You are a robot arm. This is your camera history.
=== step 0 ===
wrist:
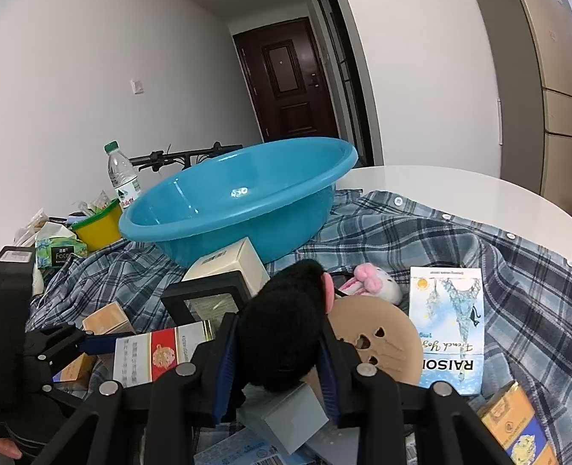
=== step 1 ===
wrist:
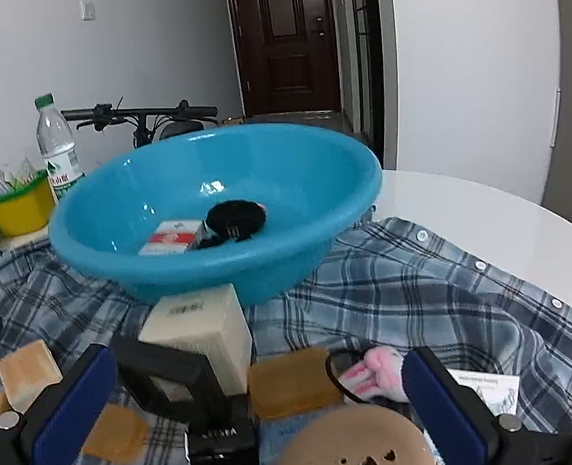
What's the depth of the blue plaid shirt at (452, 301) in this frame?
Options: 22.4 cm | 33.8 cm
22.4 cm
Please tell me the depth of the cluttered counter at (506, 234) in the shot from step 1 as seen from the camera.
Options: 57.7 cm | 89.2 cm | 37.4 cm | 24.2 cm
37.4 cm
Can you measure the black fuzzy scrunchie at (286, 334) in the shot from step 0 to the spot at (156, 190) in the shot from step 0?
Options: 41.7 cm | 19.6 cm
41.7 cm
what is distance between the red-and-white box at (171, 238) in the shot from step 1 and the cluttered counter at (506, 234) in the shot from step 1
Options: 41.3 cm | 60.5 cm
41.3 cm
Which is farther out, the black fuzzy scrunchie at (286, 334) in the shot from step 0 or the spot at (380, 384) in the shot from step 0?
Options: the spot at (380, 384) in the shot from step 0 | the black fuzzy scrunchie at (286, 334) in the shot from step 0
the black fuzzy scrunchie at (286, 334) in the shot from step 0
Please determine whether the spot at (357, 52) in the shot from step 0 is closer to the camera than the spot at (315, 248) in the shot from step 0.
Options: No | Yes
No
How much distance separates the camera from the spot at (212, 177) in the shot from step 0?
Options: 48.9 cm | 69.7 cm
48.9 cm
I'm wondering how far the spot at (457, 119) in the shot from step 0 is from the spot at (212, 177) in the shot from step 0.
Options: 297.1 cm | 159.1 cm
159.1 cm
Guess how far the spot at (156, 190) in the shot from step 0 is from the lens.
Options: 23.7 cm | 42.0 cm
42.0 cm
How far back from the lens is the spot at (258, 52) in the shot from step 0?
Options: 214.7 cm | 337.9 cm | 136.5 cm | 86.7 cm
337.9 cm
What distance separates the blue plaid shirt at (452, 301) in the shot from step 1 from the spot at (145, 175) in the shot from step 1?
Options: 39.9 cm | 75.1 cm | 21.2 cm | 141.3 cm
39.9 cm
